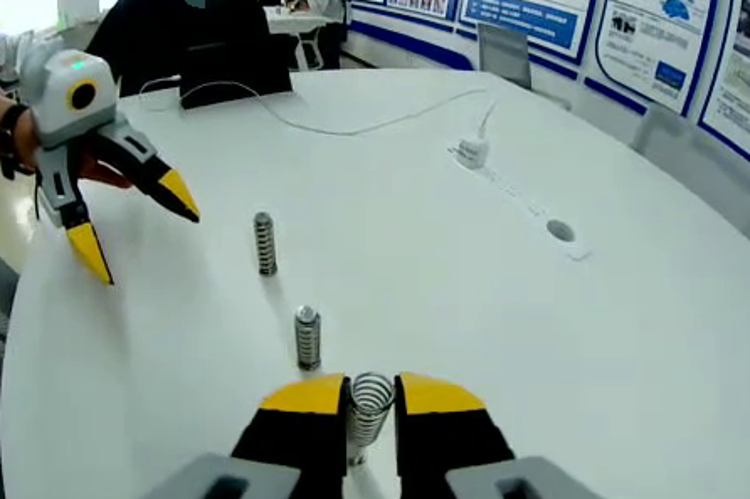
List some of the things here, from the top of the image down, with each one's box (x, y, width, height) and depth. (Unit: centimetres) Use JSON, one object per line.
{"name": "white chair", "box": [478, 22, 94, 89], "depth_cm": 181.4}
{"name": "black laptop", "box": [180, 35, 116, 74], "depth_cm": 59.5}
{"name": "white power adapter", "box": [457, 102, 39, 68], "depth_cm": 47.0}

